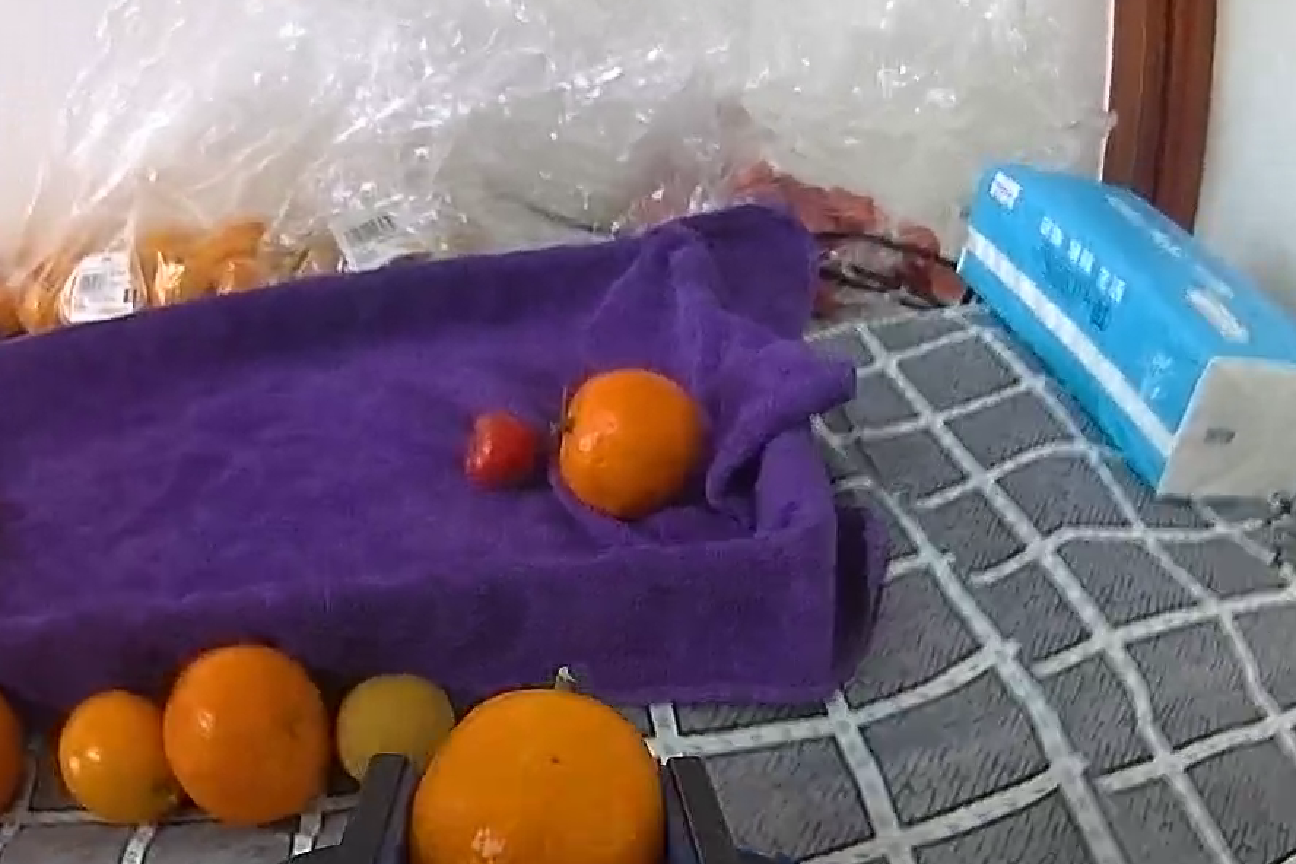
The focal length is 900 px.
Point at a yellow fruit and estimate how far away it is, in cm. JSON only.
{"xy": [393, 710], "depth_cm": 19.4}
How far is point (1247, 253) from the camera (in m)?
0.409
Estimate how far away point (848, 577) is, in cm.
21.9
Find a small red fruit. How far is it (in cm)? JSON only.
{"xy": [507, 447], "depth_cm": 26.9}
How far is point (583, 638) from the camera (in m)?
0.201
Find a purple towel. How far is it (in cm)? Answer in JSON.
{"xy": [247, 466], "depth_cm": 30.6}
